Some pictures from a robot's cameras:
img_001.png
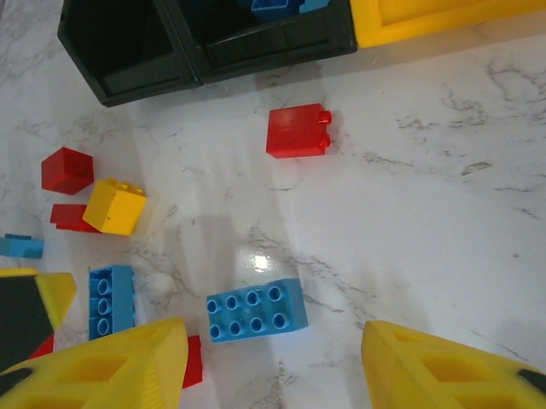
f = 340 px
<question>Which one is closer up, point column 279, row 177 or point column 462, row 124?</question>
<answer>point column 462, row 124</answer>
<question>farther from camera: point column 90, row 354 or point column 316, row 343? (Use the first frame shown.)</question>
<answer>point column 316, row 343</answer>
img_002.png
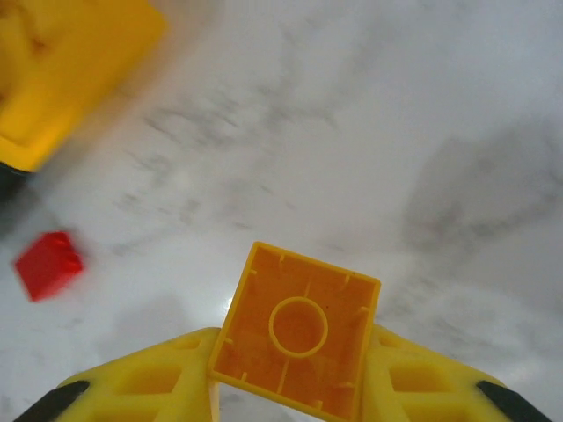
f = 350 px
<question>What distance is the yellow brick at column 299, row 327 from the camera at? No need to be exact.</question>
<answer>82 mm</answer>
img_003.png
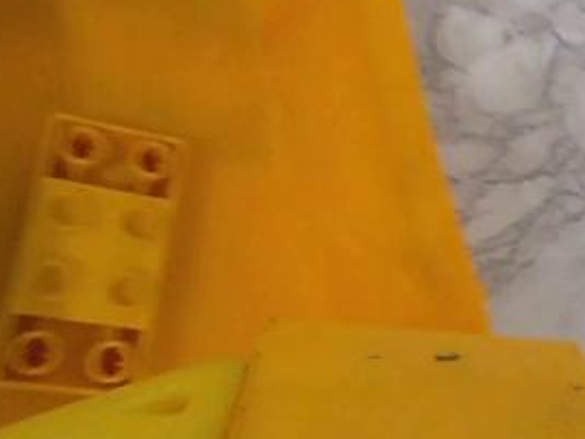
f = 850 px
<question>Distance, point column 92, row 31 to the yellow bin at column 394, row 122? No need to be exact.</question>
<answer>98 mm</answer>
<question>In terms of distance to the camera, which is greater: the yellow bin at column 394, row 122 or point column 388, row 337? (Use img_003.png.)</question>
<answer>the yellow bin at column 394, row 122</answer>
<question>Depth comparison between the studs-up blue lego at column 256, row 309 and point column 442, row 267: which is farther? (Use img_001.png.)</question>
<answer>the studs-up blue lego at column 256, row 309</answer>
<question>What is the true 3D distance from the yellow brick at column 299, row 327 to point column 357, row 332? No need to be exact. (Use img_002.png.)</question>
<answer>13 mm</answer>
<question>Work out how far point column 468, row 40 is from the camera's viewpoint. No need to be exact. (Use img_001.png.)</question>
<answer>199 mm</answer>
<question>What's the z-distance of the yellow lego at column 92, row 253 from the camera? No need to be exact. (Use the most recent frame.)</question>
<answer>209 mm</answer>
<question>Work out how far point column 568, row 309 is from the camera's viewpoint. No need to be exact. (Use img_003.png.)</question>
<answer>269 mm</answer>
